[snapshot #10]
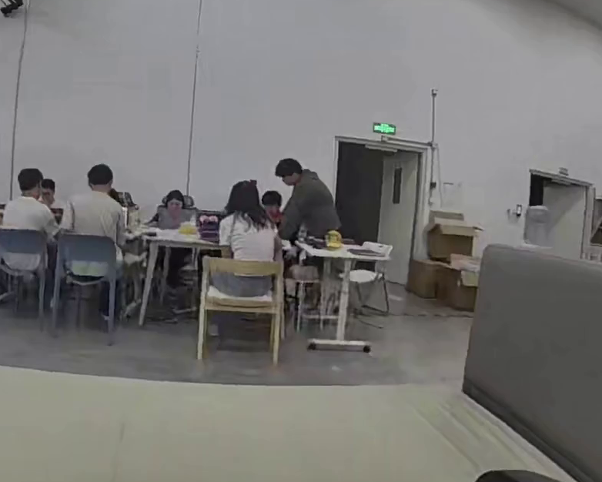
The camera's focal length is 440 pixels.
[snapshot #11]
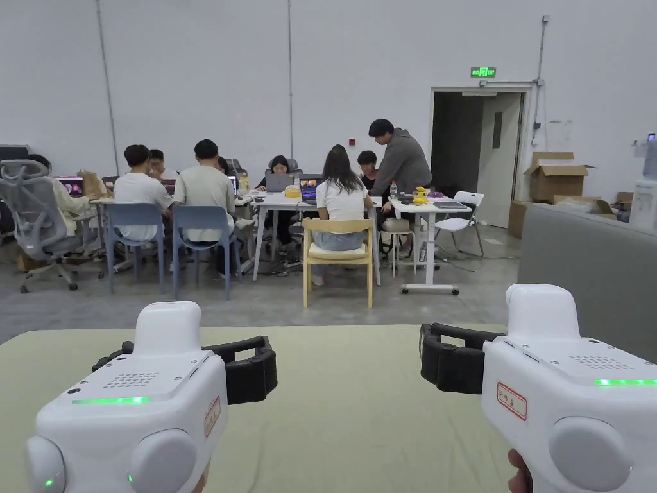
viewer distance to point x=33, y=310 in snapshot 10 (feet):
11.1
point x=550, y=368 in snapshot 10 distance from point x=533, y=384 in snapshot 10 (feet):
0.3
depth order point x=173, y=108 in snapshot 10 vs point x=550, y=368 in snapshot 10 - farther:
point x=173, y=108 in snapshot 10
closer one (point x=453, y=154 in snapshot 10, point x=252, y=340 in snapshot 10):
point x=252, y=340 in snapshot 10
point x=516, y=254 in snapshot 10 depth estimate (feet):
4.2
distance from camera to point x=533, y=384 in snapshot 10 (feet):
3.6
